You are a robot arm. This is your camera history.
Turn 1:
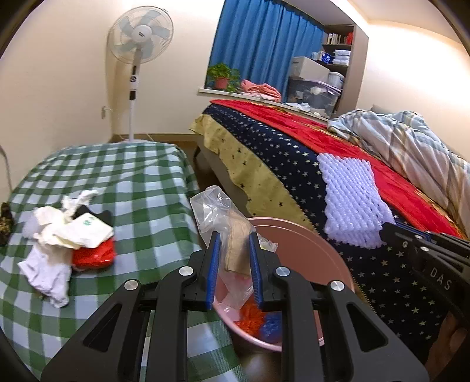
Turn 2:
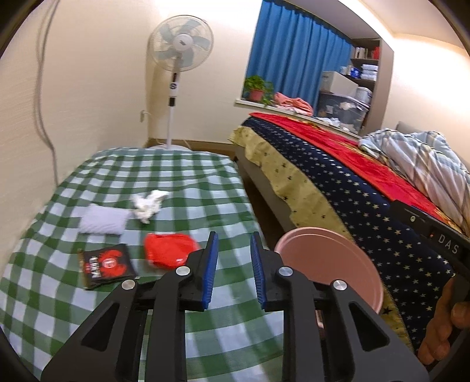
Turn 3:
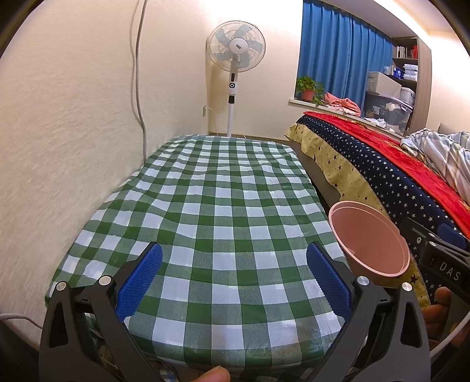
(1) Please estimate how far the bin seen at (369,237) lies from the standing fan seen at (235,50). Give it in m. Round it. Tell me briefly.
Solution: It comes to 1.31 m.
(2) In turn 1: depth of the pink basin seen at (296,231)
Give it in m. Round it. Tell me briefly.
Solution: 0.34 m or so.
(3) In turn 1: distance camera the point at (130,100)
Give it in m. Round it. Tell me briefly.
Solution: Roughly 0.99 m from the viewpoint.
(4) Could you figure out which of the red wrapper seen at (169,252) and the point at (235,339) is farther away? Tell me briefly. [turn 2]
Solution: Farther: the red wrapper seen at (169,252)
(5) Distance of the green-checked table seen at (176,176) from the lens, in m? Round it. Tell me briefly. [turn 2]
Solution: Approximately 0.44 m.
